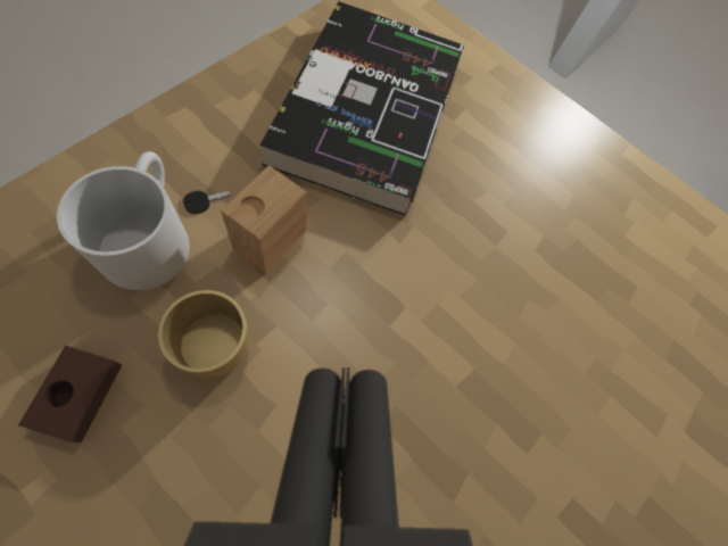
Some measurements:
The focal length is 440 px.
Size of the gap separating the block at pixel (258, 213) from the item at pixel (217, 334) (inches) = 1.9
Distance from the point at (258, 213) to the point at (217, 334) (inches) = 4.7
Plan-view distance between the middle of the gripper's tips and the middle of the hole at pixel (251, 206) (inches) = 7.7
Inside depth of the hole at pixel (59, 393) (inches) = 0.7
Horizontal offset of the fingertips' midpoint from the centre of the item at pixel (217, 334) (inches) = 4.9
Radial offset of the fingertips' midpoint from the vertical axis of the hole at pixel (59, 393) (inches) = 8.3
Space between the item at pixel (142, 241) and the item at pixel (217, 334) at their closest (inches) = 1.7
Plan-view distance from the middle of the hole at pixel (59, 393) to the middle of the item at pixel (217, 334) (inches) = 4.8
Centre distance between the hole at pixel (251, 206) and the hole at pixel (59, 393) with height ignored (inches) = 8.2
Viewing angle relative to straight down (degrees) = 24
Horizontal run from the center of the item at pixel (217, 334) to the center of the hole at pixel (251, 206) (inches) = 4.3
